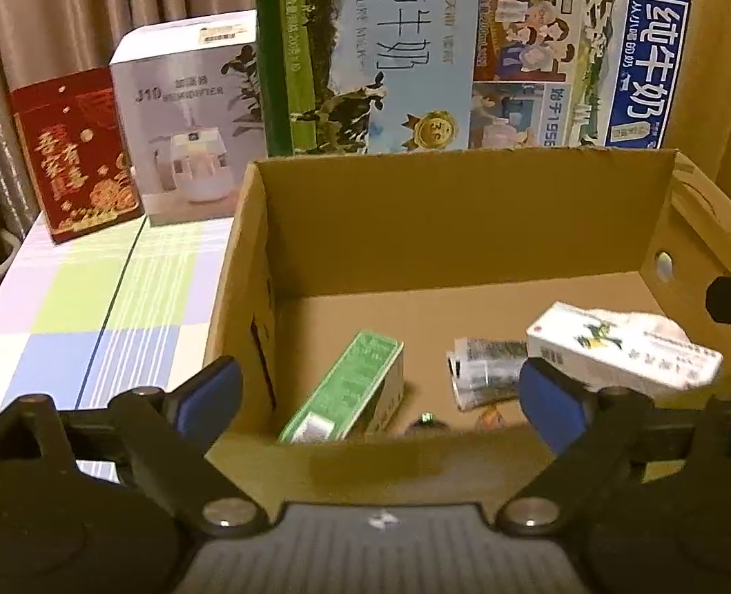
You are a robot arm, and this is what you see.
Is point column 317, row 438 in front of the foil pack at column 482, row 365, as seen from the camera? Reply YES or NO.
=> YES.
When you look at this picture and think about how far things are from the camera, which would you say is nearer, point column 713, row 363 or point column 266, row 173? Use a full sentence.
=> When point column 713, row 363 and point column 266, row 173 are compared by distance to the camera, the closer is point column 713, row 363.
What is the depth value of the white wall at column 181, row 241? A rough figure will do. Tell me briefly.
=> No white wall in view, so I can't say.
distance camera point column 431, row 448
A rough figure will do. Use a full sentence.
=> The distance between the lens and point column 431, row 448 is 191 mm.
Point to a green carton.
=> column 348, row 389
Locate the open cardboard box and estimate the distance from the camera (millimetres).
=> column 458, row 223, 382 mm
